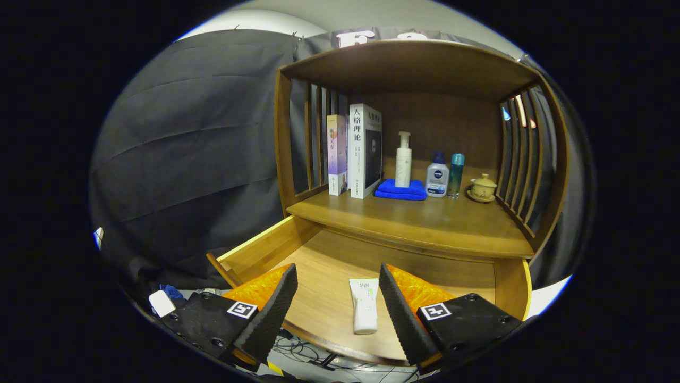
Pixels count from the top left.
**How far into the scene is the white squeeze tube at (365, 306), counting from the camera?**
about 23.3 cm

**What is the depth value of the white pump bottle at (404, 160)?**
about 45.3 cm

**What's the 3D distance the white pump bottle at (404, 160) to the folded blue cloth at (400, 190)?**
about 10.1 cm

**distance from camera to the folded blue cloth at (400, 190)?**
about 42.8 cm

